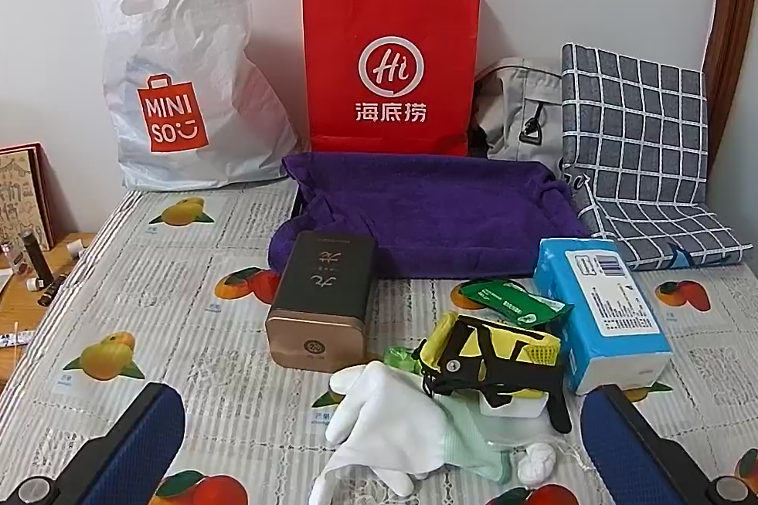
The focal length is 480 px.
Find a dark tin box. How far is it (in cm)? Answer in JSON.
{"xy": [322, 298], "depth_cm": 38.8}
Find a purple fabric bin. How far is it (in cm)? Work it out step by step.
Pixel: (431, 214)
Edges: (291, 214), (580, 221)
Span in the image = √((580 − 291)² + (221 − 214)²) = 289 px
Physical span ≈ 34.6 cm
Distance = focal length × physical span ÷ span in the image = 480 × 34.6 ÷ 289 = 57.5 cm
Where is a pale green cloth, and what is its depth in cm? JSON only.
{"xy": [473, 438], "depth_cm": 33.2}
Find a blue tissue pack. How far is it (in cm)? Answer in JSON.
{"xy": [605, 310], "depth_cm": 38.9}
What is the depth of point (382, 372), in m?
0.340
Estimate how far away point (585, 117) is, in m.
0.570
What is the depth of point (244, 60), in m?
0.532
